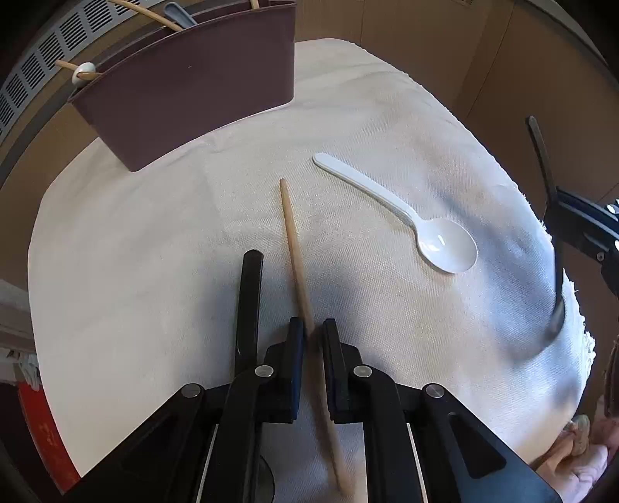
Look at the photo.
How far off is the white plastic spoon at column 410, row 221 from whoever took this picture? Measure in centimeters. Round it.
16 cm
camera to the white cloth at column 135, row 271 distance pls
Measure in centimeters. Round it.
15 cm
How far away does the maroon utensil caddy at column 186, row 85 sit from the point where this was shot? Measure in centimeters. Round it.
13 cm
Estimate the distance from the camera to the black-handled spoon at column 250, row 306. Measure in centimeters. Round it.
13 cm
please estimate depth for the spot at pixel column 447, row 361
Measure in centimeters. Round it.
13 cm
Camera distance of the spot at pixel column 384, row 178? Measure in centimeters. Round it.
17 cm
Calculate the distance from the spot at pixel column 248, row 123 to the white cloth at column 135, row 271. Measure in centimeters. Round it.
16 cm
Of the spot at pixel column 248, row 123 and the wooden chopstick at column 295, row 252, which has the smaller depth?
the wooden chopstick at column 295, row 252
